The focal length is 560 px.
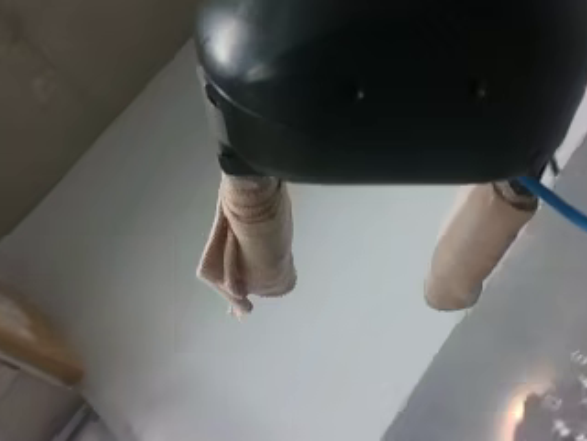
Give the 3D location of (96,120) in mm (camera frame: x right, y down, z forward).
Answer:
(-735, -373, 2170)

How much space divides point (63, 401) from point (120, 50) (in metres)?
1.379

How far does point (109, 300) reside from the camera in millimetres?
1512

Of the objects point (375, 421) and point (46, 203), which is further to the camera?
point (46, 203)

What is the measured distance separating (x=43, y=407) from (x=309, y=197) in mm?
752

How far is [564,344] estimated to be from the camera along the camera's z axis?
0.667ft

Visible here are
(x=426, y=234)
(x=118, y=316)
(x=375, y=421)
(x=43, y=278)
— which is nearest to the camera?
(x=375, y=421)

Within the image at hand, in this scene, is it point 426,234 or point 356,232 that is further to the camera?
point 356,232

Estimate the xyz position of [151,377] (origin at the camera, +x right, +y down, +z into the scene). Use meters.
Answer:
(-0.318, 0.352, 1.270)

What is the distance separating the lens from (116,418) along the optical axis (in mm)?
1243

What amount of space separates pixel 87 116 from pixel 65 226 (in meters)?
0.482

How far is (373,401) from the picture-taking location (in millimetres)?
977

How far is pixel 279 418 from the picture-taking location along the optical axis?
105.6cm

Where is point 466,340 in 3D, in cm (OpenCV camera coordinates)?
(7.1, 4.9, 22.4)

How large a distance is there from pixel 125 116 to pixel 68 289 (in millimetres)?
805

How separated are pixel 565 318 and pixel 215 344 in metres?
1.094

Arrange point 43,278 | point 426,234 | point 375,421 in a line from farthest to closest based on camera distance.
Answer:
point 43,278 → point 426,234 → point 375,421

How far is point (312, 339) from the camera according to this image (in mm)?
1120

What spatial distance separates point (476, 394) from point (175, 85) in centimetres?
207.6

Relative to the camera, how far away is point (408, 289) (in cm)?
106.6

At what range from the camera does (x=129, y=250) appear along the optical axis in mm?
1613

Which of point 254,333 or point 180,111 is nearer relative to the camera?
point 254,333

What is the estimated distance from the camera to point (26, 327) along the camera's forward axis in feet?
4.401
